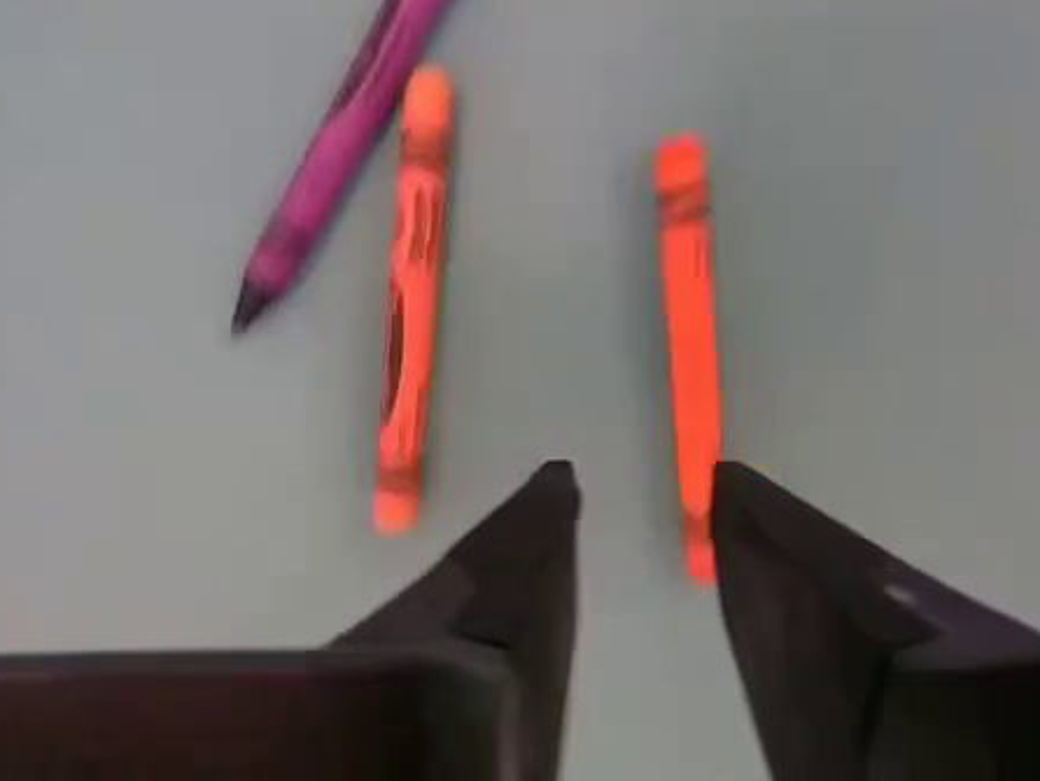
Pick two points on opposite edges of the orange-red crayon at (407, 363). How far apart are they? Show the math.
Real span ≈ 9.4 cm
Edges: (395, 533), (430, 66)
Apparent span = sqrt((430 - 395)^2 + (533 - 66)^2) = 468 px
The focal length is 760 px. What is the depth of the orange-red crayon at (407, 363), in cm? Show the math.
Distance from the camera = focal length * real span / apparent span = 760 * 9.4 / 468 = 15.3 cm
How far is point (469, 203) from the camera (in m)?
0.159
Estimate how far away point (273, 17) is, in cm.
15.4
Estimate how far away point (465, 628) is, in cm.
6.1
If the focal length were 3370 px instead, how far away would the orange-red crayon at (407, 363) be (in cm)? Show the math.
Distance from the camera = focal length * real span / apparent span = 3370 * 9.4 / 468 = 67.7 cm
